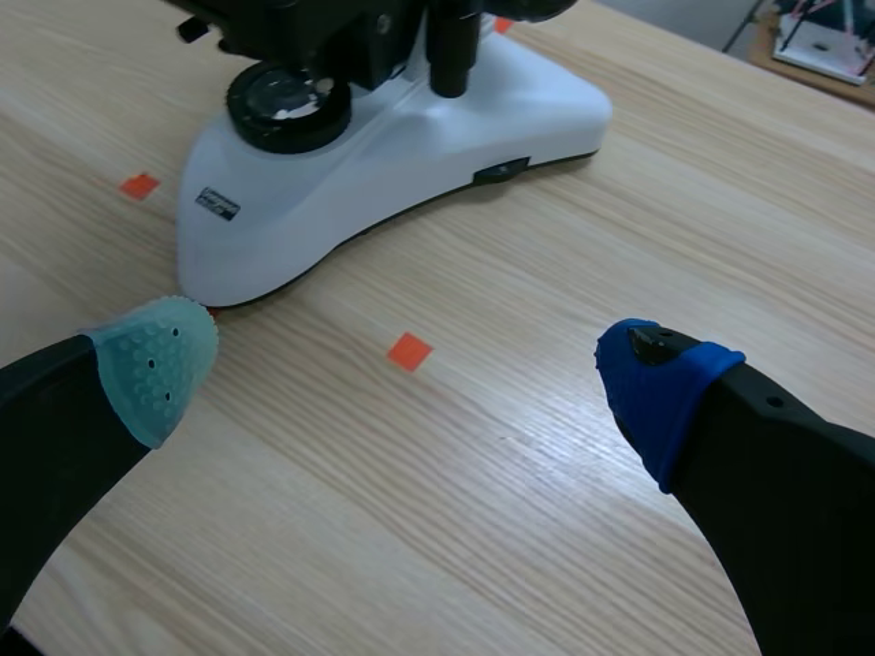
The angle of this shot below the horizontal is 61°.
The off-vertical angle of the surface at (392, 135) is 53°.
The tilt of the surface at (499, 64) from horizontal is 12°.
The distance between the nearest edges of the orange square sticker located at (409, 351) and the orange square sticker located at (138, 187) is 195 mm.
